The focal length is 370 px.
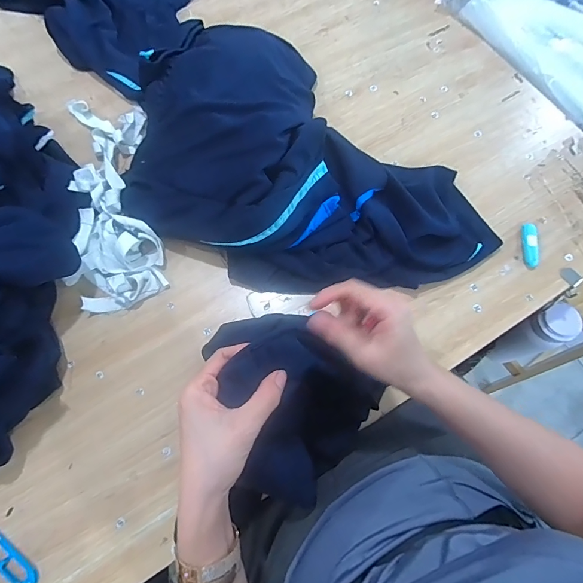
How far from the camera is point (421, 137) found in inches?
24.31

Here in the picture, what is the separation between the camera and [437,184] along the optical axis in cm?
55.4

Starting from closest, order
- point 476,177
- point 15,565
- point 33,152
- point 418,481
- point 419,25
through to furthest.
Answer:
point 418,481 < point 15,565 < point 33,152 < point 476,177 < point 419,25

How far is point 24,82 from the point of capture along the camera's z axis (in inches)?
26.16

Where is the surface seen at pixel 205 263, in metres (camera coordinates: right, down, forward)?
(-0.127, -0.043, 0.558)

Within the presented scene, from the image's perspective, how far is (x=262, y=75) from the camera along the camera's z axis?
0.546 metres

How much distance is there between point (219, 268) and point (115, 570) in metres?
0.389

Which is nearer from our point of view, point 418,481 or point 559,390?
point 418,481

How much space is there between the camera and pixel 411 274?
524 mm

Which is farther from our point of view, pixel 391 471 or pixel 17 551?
pixel 17 551

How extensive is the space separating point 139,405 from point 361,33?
0.743 metres

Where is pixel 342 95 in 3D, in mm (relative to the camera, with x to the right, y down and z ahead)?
(90, -345, 648)

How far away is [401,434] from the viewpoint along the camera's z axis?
460mm

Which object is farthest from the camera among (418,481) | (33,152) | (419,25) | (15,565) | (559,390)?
(559,390)

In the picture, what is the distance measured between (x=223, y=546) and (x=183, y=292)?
33.9 centimetres

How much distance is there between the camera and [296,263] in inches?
20.95

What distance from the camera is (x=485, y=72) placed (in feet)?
2.141

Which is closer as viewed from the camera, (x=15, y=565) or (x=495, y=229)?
(x=15, y=565)

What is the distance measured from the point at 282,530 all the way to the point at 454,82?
0.736 meters

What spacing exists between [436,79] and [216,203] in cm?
46.2

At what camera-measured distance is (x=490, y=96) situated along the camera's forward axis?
0.635 meters

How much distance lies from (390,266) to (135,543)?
472 millimetres

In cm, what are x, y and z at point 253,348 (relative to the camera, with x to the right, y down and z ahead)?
(-3.1, 4.7, 31.2)
